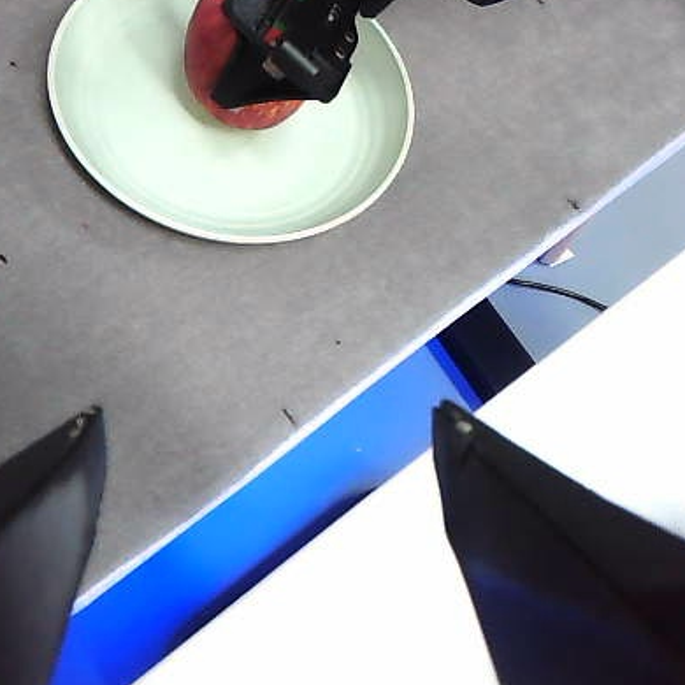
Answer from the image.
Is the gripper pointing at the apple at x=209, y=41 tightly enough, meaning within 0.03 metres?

No

